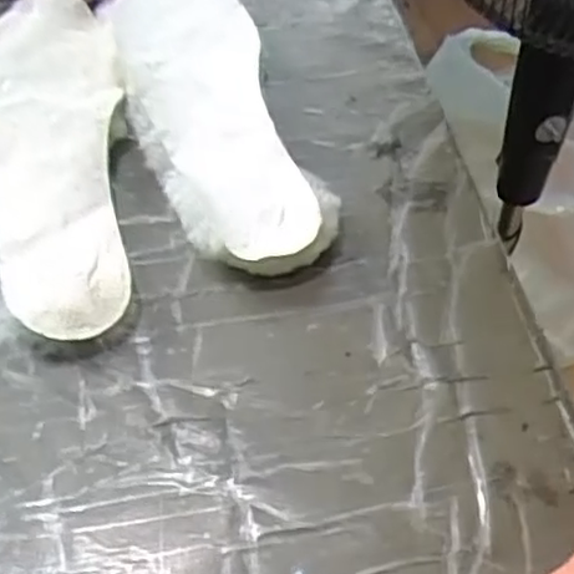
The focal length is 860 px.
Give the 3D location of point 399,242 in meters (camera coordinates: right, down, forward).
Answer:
(0.066, -0.026, 0.508)

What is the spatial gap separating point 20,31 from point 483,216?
0.320m

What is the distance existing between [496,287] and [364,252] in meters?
0.079

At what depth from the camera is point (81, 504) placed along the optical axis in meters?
0.406

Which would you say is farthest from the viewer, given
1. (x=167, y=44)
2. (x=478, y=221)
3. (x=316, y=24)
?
(x=316, y=24)

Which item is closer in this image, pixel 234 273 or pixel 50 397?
pixel 50 397

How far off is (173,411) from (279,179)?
6.12 inches

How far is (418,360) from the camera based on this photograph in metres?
0.454

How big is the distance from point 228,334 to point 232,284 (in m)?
0.036

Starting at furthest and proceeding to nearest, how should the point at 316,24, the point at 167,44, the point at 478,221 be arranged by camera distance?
1. the point at 316,24
2. the point at 167,44
3. the point at 478,221

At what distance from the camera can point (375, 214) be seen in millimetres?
520

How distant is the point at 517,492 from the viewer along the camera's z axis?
407mm

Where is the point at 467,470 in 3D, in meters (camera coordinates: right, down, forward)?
(0.089, 0.090, 0.414)

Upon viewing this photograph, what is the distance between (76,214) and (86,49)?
0.133m

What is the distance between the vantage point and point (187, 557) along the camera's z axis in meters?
0.389

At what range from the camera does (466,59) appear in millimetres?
1342

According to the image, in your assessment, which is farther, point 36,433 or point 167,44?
point 167,44

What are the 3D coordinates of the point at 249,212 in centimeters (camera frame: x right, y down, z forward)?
(-2.1, -4.2, 50.1)

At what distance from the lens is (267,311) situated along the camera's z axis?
47.4cm

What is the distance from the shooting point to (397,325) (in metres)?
0.469

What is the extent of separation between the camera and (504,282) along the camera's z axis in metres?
0.492

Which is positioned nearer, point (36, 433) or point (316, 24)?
point (36, 433)

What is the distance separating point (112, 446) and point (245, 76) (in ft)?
0.862
